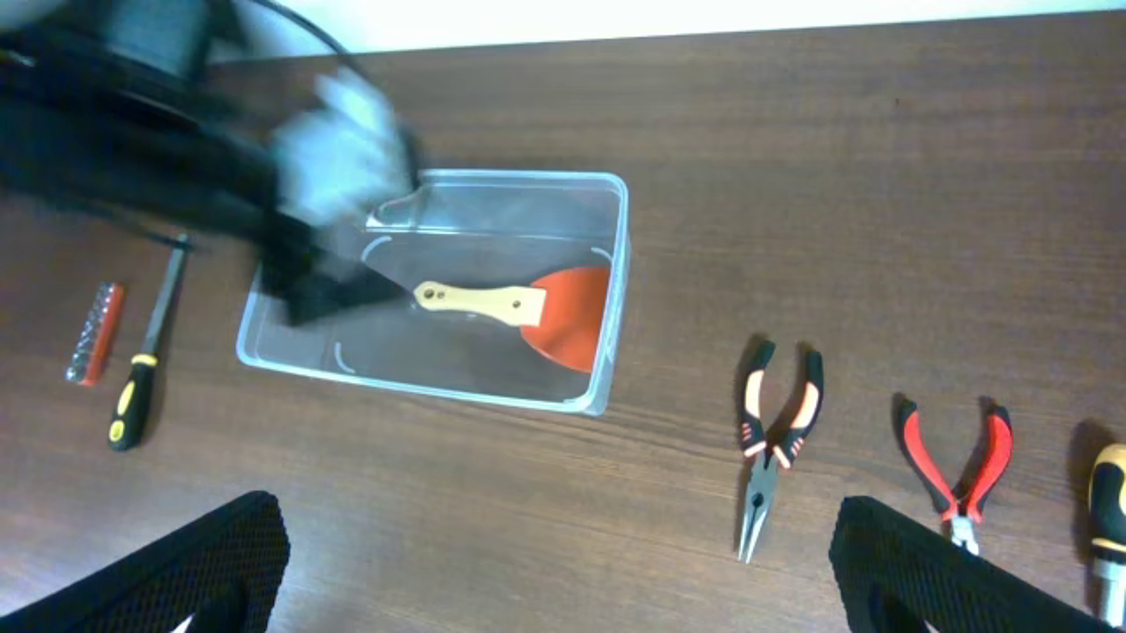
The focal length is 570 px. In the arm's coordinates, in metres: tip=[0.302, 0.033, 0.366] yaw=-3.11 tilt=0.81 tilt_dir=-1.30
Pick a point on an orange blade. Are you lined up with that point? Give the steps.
Orange blade: at (565, 334)
Where the gripper would land if it went straight down: (677, 523)
Gap right in the image ~ -0.085 m
Gap up in the image ~ 0.155 m
Image right, in the arm's axes = (cos(yaw), sin(yaw)) = (cos(-3.11), sin(-3.11)) = (-1.000, -0.032)
Image up, in the arm's axes = (-sin(yaw), cos(yaw)) = (0.032, -1.000)
Move = gap right * image right + gap up * image up = -0.085 * (-1.000, -0.032) + 0.155 * (0.032, -1.000) = (0.090, -0.152) m
Target = tip + move = (0.302, 0.033) + (0.090, -0.152) = (0.392, -0.119) m
Distance to move = sqrt(0.090**2 + (-0.152)**2) = 0.177 m
Lined up (within 0.02 m)? 0.177 >= 0.02, so no
